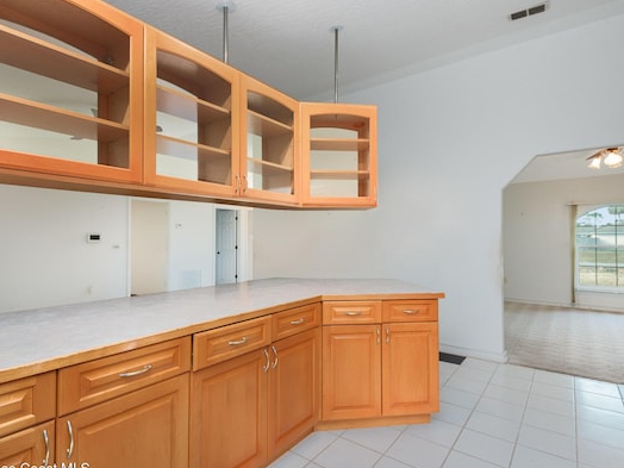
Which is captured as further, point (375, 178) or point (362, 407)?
point (375, 178)

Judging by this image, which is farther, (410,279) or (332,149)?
(410,279)

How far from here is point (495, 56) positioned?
10.5 ft

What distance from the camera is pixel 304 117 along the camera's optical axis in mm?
2443

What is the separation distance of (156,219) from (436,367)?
18.5 feet

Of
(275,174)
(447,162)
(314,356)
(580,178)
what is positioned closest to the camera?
(314,356)

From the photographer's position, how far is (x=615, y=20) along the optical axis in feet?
8.76

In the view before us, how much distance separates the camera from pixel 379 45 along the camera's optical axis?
3006mm

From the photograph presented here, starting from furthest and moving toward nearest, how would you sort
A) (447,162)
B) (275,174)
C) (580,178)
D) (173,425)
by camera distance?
(580,178) > (447,162) > (275,174) > (173,425)

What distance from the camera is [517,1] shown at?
96.8 inches

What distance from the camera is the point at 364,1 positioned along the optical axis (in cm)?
240

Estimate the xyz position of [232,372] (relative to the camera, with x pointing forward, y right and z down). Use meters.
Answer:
(1.48, -0.35, 0.62)

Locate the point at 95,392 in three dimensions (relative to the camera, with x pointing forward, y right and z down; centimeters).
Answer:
(104, -68, 50)

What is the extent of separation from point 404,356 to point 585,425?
49.2 inches

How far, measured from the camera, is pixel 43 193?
11.9ft

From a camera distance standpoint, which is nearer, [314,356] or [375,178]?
[314,356]

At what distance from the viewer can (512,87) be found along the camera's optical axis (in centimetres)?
312

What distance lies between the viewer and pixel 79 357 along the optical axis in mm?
991

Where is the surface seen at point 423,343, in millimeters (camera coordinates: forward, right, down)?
(2085, 689, 682)

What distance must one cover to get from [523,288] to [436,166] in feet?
14.4

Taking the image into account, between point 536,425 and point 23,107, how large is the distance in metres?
3.15

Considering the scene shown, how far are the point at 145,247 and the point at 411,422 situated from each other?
231 inches

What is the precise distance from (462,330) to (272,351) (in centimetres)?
240
